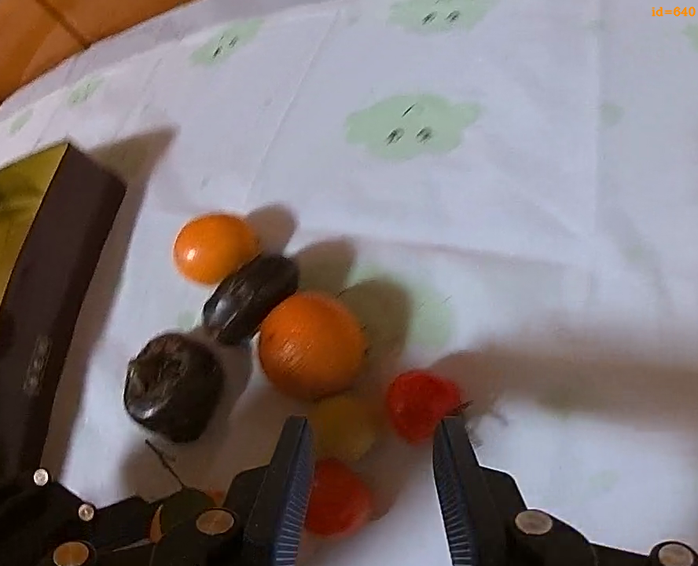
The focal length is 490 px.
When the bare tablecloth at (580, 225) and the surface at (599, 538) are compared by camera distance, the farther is the bare tablecloth at (580, 225).
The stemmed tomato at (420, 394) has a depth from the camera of 0.152 meters.
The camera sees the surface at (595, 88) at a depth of 0.194 meters.
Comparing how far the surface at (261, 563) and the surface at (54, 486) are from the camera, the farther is the surface at (54, 486).
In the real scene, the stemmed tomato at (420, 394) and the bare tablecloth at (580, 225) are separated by 0.092 meters, point to point.
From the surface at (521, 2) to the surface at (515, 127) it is 0.102 meters.
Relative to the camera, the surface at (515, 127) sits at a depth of 0.203 meters.
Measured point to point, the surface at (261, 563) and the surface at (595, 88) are 0.228 meters apart.
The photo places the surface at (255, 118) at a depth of 0.275 meters.
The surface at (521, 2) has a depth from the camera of 0.235 meters.
